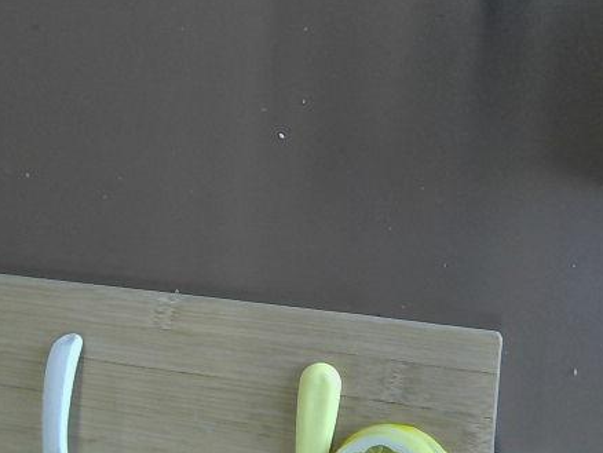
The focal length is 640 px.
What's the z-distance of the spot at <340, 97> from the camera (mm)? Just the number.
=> 367
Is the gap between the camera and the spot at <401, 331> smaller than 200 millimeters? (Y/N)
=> N
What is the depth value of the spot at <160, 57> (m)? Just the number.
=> 0.40
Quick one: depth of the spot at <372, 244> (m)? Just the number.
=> 0.36
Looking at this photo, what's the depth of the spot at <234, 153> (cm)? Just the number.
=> 38
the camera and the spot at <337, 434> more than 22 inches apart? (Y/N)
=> N
